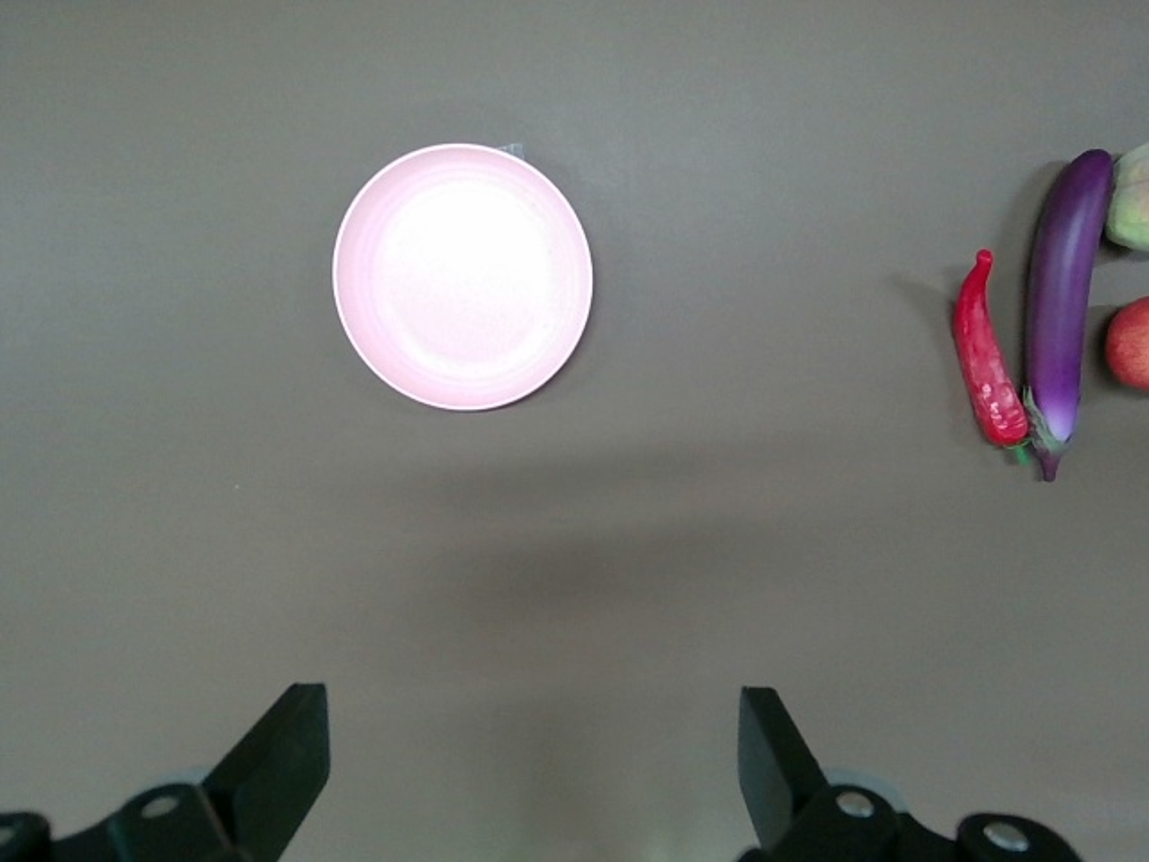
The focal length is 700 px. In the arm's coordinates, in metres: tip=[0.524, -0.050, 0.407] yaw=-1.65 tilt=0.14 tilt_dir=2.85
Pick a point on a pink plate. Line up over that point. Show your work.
Pink plate: pixel (464, 275)
Going straight down, the gripper lands at: (581, 403)
Error right in the image: about -0.090 m
Error up in the image: about 0.103 m
Image right, in the arm's axes = (cos(yaw), sin(yaw)) = (cos(-1.65), sin(-1.65)) = (-0.079, -0.997)
Image up, in the arm's axes = (-sin(yaw), cos(yaw)) = (0.997, -0.079)
Move = error right * image right + error up * image up = -0.090 * (-0.079, -0.997) + 0.103 * (0.997, -0.079) = (0.110, 0.082) m
New position = tip + move = (0.524, -0.050) + (0.110, 0.082) = (0.634, 0.032) m
Distance to move = sqrt(0.110^2 + 0.082^2) = 0.137 m
Lined up before the move (within 0.02 m)? 0.137 >= 0.02, so no
